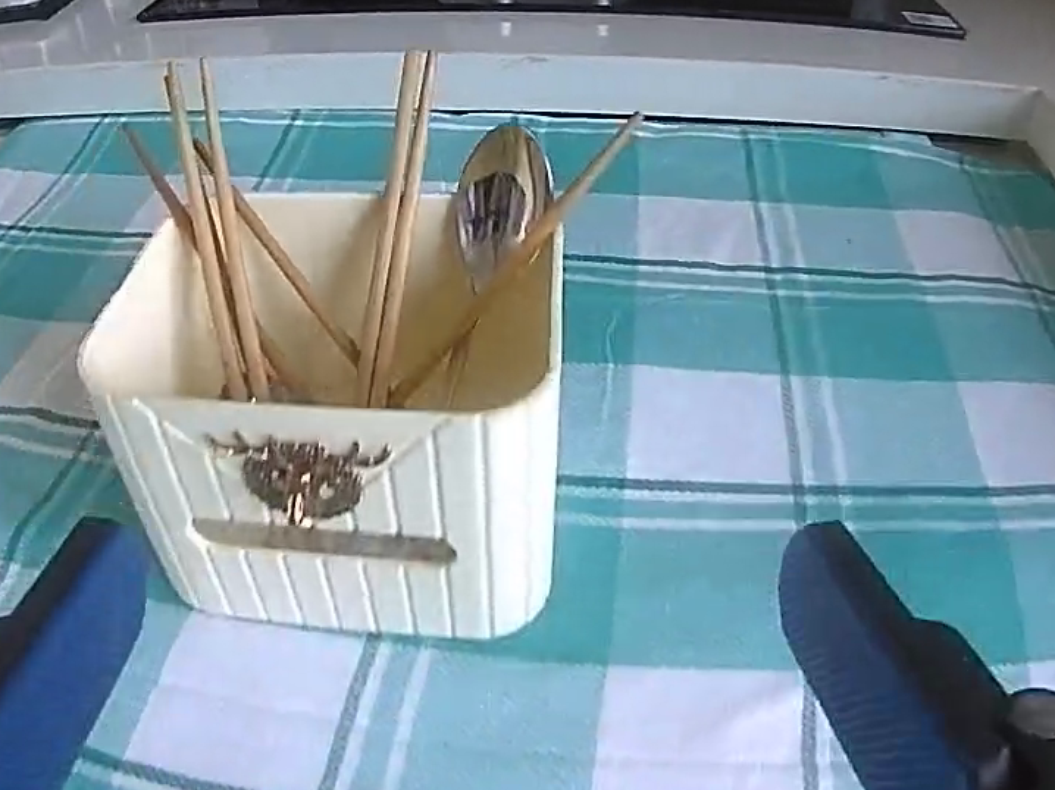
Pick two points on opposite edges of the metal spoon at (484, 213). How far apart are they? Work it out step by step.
Actual size ≈ 5.4 cm
Endpoints: (457, 252), (535, 141)
Size in the image = √((535 − 457)² + (252 − 141)²) = 136 px
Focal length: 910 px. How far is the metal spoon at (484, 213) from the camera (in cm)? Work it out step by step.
Depth = focal length × actual size ÷ size in the image = 910 × 5.4 ÷ 136 = 36.1 cm
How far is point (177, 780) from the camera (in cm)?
28.3
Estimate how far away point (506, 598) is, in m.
0.317
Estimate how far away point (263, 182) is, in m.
0.632
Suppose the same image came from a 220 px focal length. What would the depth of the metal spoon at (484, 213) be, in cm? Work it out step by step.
Depth = focal length × actual size ÷ size in the image = 220 × 5.4 ÷ 136 = 8.7 cm
